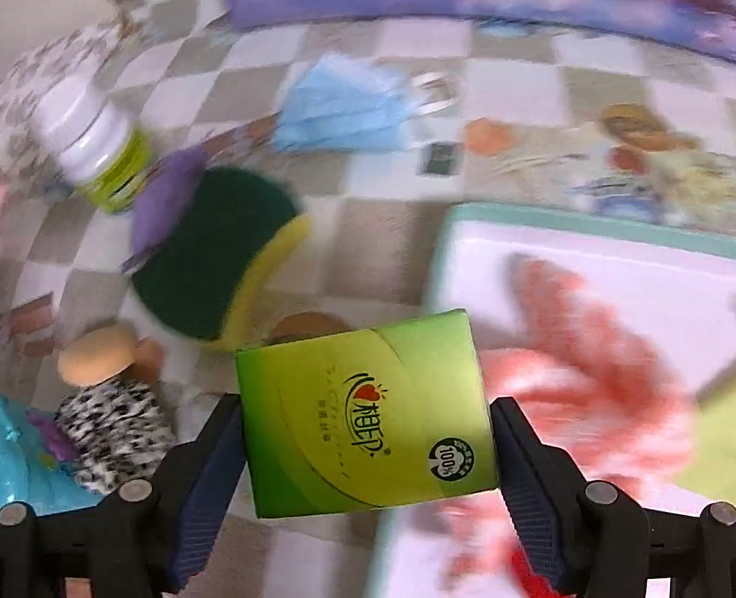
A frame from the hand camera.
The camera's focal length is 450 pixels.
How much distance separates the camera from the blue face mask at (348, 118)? That's 24.3 centimetres.
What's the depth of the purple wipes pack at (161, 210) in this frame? 23.5 centimetres or so.
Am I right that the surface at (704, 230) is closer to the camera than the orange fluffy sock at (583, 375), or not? No.
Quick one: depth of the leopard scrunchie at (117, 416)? Approximately 20.0 centimetres.
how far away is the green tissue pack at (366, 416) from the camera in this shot I'd say 10.6 centimetres.
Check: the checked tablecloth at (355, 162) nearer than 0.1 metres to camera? No.
